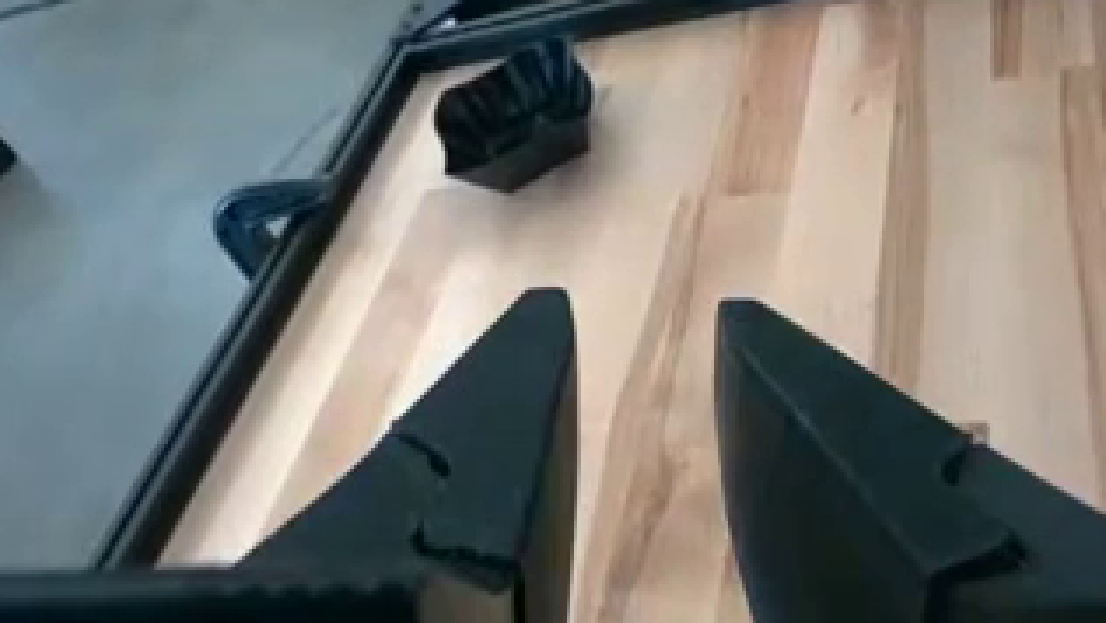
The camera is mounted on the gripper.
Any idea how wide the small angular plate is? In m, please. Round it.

Approx. 0.09 m

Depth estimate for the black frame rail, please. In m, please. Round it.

Approx. 0.62 m

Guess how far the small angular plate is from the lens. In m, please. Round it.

Approx. 0.60 m

